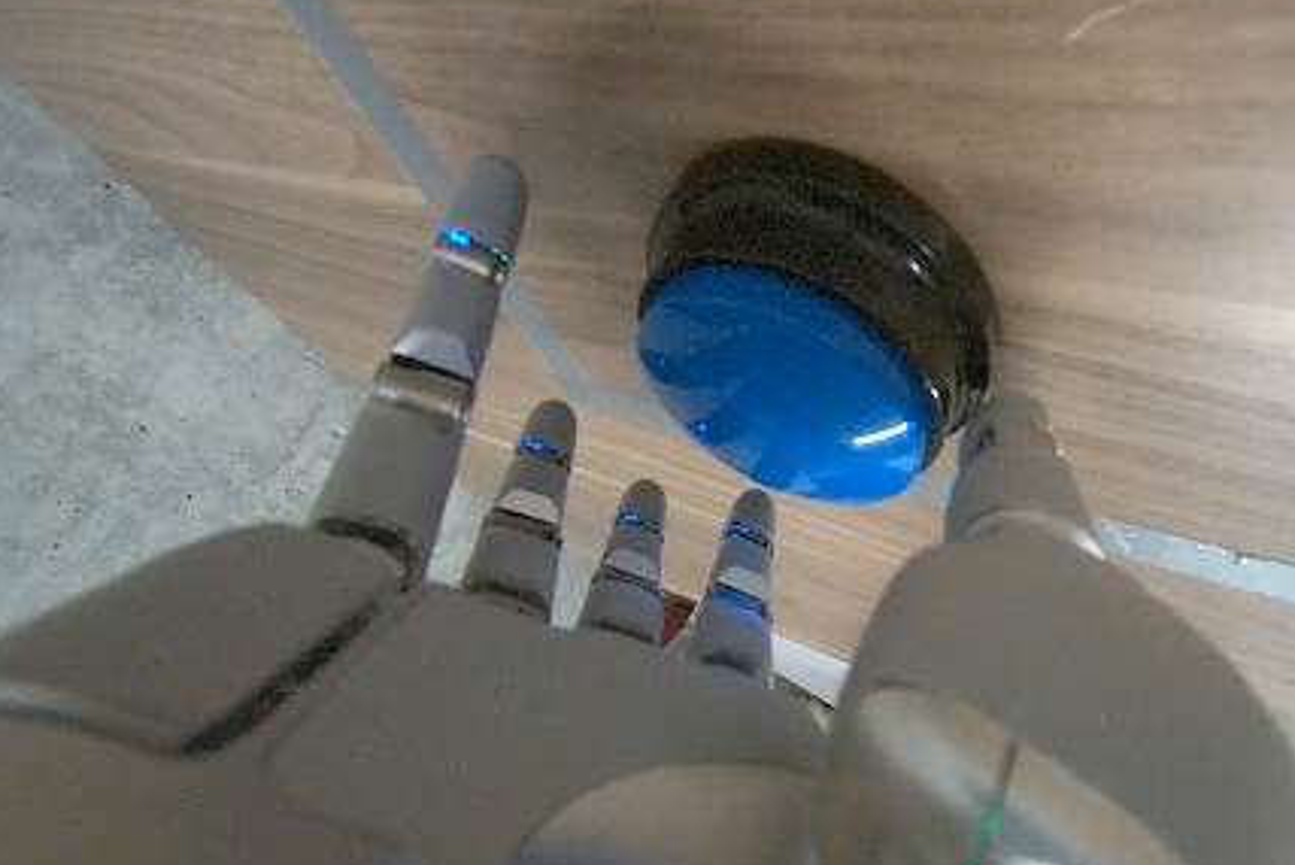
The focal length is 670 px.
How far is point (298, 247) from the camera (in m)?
0.284
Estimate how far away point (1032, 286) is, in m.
0.138
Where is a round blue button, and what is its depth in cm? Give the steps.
Pixel: (783, 383)
Edges: (643, 315), (923, 455)
Span in the image = sqrt((923 - 643)^2 + (455 - 315)^2) = 313 px
Actual span: about 6.6 cm
Depth = focal length * actual span / span in the image = 670 * 6.6 / 313 = 14.1 cm
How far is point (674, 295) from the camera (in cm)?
14.0
